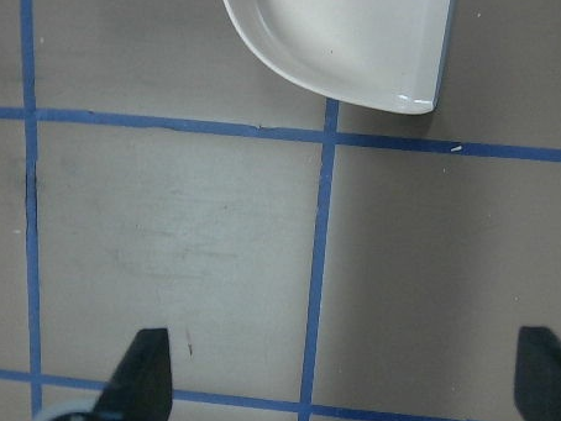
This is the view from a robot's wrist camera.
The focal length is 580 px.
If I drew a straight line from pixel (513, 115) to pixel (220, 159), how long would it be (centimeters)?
Estimated: 22.4 centimeters.
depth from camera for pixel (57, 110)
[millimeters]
I'd estimate 460 millimeters.
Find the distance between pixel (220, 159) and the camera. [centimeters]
Looks like 45.4 centimeters.
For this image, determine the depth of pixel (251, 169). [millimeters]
Roughly 453 millimeters.
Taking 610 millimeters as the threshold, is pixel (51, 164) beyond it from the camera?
no
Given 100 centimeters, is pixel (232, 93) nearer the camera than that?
yes
